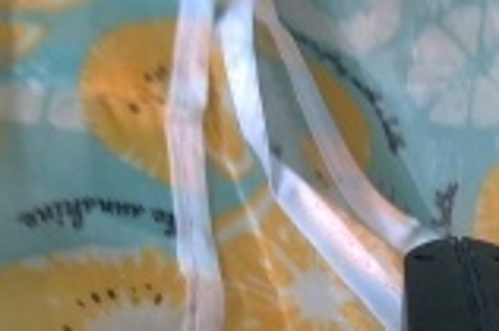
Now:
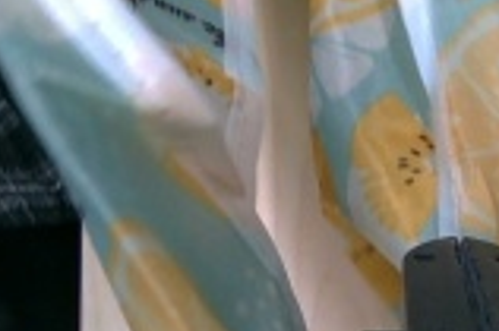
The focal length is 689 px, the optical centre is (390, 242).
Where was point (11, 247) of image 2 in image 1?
out of view
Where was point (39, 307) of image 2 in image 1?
out of view
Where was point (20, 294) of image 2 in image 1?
out of view
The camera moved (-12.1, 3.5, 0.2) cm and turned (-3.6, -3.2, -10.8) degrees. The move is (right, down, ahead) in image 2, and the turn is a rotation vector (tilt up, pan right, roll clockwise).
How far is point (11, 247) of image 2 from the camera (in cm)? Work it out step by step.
Match in image 1: out of view, so can't triangulate
Depth by eye ≈ 24.7 cm
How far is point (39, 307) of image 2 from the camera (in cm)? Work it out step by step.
Match in image 1: out of view, so can't triangulate
Depth by eye ≈ 23.5 cm
